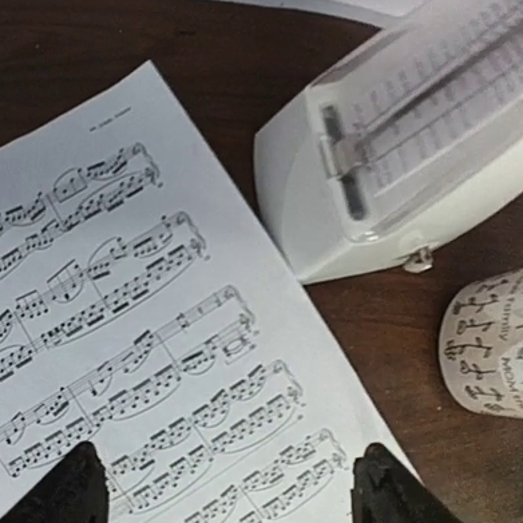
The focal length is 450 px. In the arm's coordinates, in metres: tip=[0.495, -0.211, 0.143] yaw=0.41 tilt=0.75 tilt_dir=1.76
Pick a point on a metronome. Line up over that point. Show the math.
Metronome: pixel (439, 117)
Where the gripper would land: (175, 416)
Offset right in the picture ≈ 0.075 m
Offset up in the picture ≈ 0.104 m
Picture right, in the arm's axes = (cos(yaw), sin(yaw)) = (cos(0.41), sin(0.41)) = (0.917, 0.399)
Picture up, in the arm's axes = (-sin(yaw), cos(yaw)) = (-0.399, 0.917)
Move = offset right * picture right + offset up * picture up = 0.075 * (0.917, 0.399) + 0.104 * (-0.399, 0.917) = (0.027, 0.125) m
Target = tip + move = (0.495, -0.211) + (0.027, 0.125) = (0.522, -0.086) m
Length of the move = sqrt(0.027^2 + 0.125^2) = 0.128 m
Lined up before moving (within 0.02 m)? 0.128 >= 0.02, so no
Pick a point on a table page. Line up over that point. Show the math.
Table page: pixel (94, 315)
Where the gripper would land: (175, 416)
Offset right in the picture ≈ -0.043 m
Offset up in the picture ≈ 0.049 m
Picture right, in the arm's axes = (cos(yaw), sin(yaw)) = (cos(0.41), sin(0.41)) = (0.917, 0.399)
Picture up, in the arm's axes = (-sin(yaw), cos(yaw)) = (-0.399, 0.917)
Move = offset right * picture right + offset up * picture up = -0.043 * (0.917, 0.399) + 0.049 * (-0.399, 0.917) = (-0.059, 0.028) m
Target = tip + move = (0.495, -0.211) + (-0.059, 0.028) = (0.436, -0.183) m
Length of the move = sqrt((-0.059)^2 + 0.028^2) = 0.065 m
Lined up before moving (within 0.02 m)? 0.065 >= 0.02, so no
